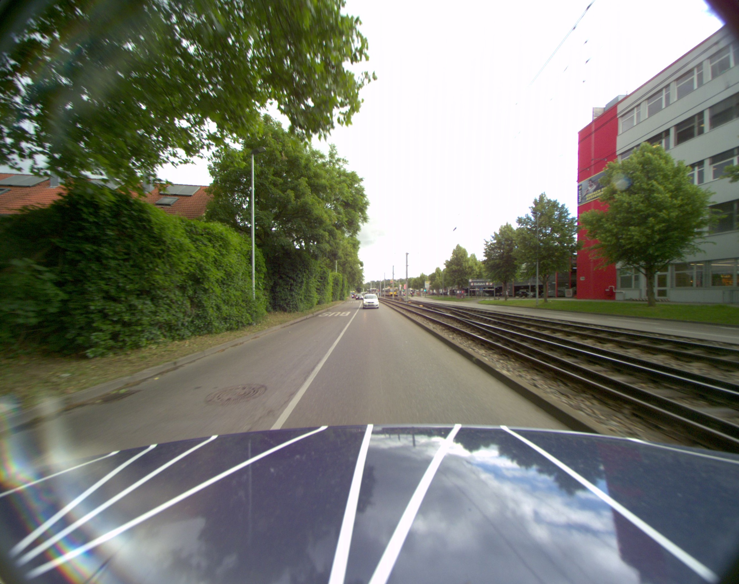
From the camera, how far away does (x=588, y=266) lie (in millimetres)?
33163

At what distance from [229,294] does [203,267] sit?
1728mm

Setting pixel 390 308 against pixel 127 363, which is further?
pixel 390 308

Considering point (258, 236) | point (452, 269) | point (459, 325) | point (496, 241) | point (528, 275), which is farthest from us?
point (452, 269)

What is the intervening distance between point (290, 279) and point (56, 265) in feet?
42.1

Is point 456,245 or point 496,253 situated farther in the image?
point 456,245

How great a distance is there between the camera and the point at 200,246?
8.30 metres

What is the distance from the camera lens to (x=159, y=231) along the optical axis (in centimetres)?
659

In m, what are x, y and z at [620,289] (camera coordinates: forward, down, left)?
(29.10, -0.63, -27.99)

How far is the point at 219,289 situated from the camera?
31.3 feet

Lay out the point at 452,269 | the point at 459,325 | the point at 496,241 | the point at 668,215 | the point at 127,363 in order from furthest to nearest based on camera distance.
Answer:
the point at 452,269, the point at 496,241, the point at 668,215, the point at 459,325, the point at 127,363

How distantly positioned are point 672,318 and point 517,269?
22.3 metres

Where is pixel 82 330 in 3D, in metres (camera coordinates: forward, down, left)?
(5.83, 0.79, 6.48)

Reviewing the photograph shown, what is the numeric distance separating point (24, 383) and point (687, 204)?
3243 centimetres

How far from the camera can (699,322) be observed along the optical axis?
15.2 meters

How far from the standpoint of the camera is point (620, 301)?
87.3ft

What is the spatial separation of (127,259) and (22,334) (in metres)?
2.80

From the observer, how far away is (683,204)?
17946 mm

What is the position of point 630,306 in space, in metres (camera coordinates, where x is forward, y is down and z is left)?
(21.28, 0.97, -21.31)

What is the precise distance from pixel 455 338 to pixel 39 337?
1099cm

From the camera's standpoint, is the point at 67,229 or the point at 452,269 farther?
the point at 452,269

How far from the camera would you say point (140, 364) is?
5872 millimetres

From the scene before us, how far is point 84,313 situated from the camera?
5685 millimetres
